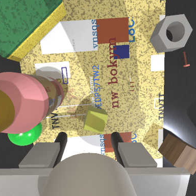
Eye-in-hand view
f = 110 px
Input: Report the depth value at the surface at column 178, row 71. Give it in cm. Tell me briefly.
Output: The surface at column 178, row 71 has a depth from the camera of 17.3 centimetres.
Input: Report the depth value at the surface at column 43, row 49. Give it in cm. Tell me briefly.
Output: The surface at column 43, row 49 has a depth from the camera of 14.9 centimetres.
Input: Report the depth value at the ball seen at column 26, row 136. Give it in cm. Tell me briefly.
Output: The ball seen at column 26, row 136 has a depth from the camera of 12.7 centimetres.
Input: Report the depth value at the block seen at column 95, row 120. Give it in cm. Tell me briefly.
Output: The block seen at column 95, row 120 has a depth from the camera of 14.3 centimetres.
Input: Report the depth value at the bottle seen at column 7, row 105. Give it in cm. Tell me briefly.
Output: The bottle seen at column 7, row 105 has a depth from the camera of 6.1 centimetres.
